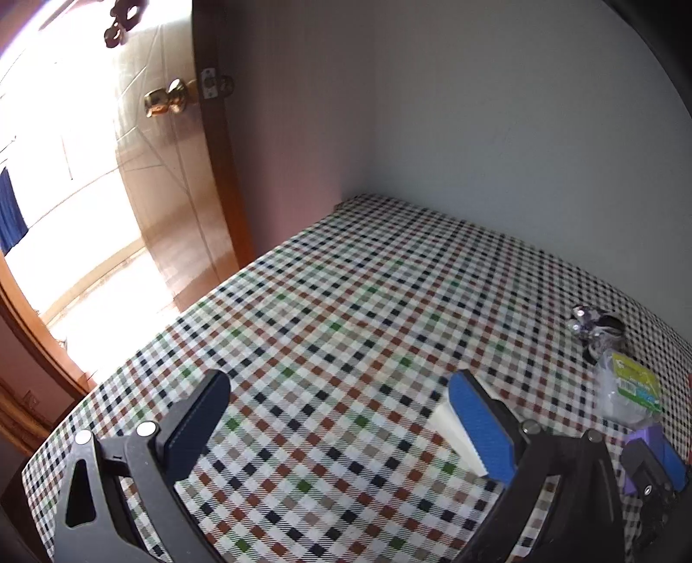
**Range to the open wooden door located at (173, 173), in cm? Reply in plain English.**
The open wooden door located at (173, 173) has a depth from the camera of 41.7 cm.

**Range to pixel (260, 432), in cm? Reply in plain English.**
Pixel (260, 432) has a depth from the camera of 13.1 cm.

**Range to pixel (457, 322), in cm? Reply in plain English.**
Pixel (457, 322) has a depth from the camera of 19.0 cm.

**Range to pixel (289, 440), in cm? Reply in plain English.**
Pixel (289, 440) has a depth from the camera of 12.8 cm.

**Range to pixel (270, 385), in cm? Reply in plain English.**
Pixel (270, 385) has a depth from the camera of 15.5 cm.

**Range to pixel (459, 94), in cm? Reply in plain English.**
Pixel (459, 94) has a depth from the camera of 22.3 cm.

